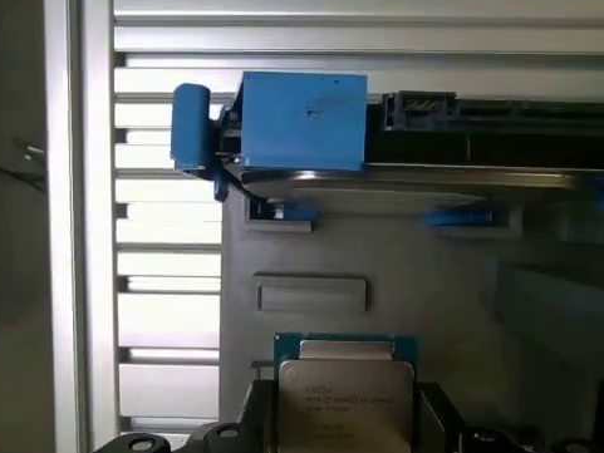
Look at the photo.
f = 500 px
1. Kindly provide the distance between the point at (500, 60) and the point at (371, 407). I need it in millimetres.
They're about 203 millimetres apart.
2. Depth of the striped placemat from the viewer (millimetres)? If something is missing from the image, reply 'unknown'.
unknown
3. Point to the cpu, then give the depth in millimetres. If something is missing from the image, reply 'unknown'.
(344, 417), 137 millimetres
